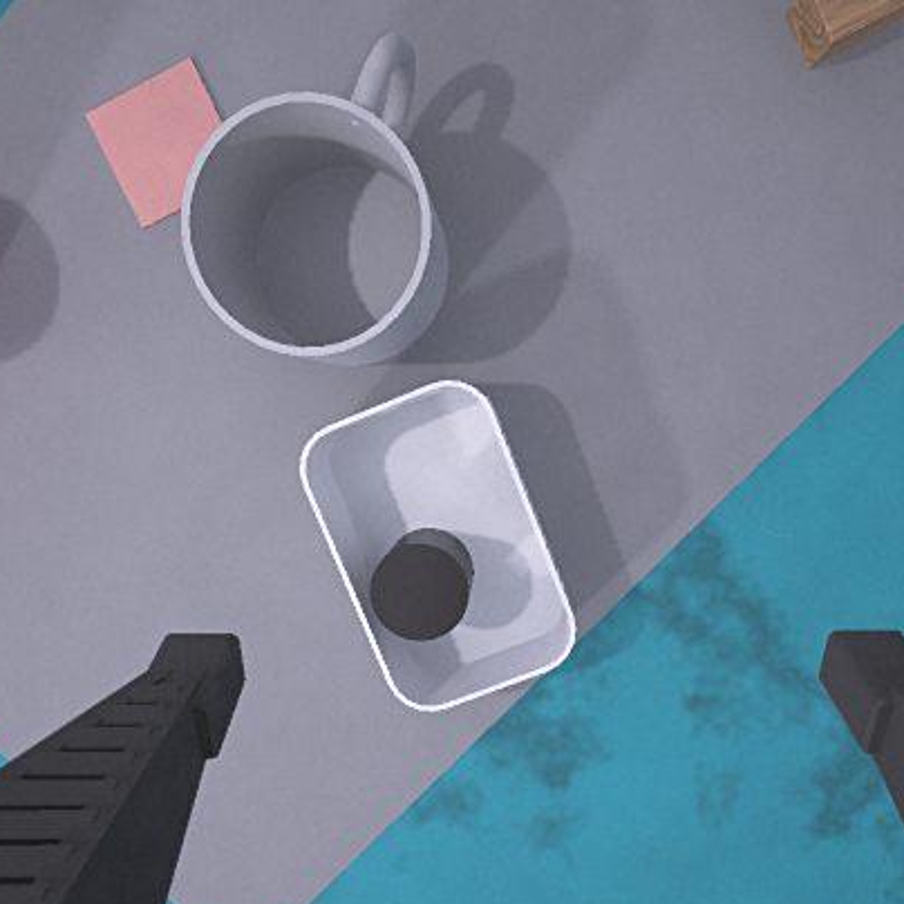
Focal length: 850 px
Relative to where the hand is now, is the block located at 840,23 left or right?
Right.

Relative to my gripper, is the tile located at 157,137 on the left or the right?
Left.

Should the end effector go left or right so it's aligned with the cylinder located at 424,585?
Left.

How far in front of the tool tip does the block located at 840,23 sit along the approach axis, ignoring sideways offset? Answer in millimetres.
285 mm.

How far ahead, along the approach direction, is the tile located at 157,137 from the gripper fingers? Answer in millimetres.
316 mm.

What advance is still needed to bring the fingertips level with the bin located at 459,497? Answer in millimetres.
256 mm.

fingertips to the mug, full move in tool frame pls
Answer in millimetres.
Left: 72 mm, then up: 16 mm, then forward: 299 mm.

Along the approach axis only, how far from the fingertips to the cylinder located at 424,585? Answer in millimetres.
205 mm.

